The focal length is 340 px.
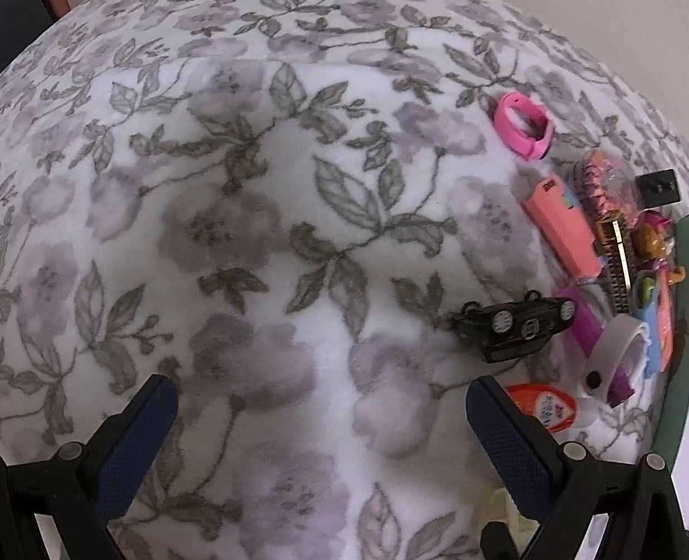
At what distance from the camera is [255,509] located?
0.138m

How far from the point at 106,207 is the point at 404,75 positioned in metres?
0.237

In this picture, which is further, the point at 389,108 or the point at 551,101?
the point at 551,101

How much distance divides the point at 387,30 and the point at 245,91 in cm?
15.2

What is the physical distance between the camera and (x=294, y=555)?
5.15 inches

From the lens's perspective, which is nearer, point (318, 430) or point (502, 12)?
point (318, 430)

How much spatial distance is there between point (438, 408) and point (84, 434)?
7.81 inches

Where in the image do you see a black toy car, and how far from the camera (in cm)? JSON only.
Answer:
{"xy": [515, 327], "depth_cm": 14.6}

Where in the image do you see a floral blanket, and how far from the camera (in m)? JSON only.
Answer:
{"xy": [232, 209], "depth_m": 0.187}

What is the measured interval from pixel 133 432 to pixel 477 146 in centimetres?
24.7

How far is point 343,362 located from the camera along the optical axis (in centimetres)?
16.6

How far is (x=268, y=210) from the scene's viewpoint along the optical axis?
18.8 cm

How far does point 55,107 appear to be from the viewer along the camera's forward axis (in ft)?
0.703

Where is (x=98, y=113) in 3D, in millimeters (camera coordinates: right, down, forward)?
(-205, -143, 209)

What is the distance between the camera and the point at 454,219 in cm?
19.5

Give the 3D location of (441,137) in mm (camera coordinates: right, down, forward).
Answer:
(68, -97, 215)

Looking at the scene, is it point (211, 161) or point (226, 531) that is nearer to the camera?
point (226, 531)

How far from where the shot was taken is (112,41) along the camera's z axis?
24.9cm

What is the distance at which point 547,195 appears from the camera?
7.19 inches
